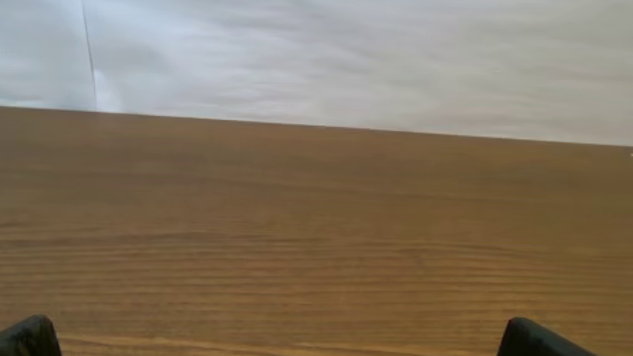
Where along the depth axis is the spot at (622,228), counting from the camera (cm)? Depth: 50.8 centimeters.
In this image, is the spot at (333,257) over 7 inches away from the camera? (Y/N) Y
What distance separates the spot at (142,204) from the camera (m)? The depth is 0.434 meters.
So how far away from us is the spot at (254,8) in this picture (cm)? It's roughly 56.1 centimeters from the lens.
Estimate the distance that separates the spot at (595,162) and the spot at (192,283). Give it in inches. That's roughly 22.7 inches.
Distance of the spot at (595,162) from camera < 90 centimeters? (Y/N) Y
